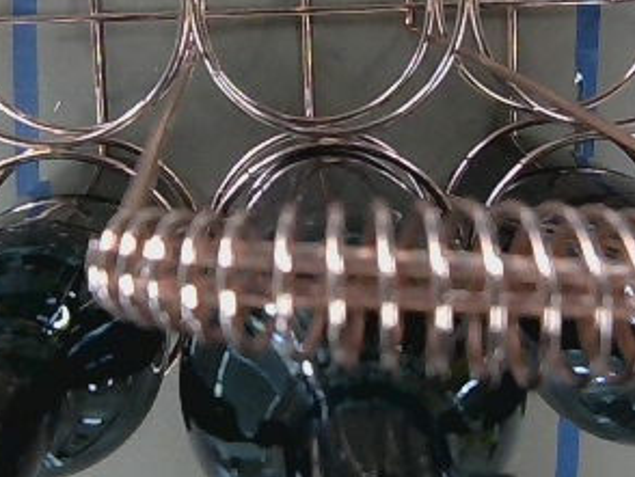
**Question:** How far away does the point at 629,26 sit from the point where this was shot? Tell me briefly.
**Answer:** Roughly 42.3 centimetres from the viewpoint.

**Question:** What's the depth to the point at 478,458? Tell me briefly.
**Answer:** 20.5 centimetres, roughly.

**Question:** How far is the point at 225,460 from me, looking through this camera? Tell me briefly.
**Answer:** Depth: 20.7 centimetres.

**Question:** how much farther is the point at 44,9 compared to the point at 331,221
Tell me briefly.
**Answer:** Something like 29.3 centimetres.

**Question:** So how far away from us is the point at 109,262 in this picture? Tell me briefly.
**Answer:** 11.2 centimetres.

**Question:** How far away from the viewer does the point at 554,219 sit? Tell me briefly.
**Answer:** Somewhere near 12.2 centimetres.

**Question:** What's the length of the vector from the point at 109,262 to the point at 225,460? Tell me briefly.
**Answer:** 10.4 centimetres

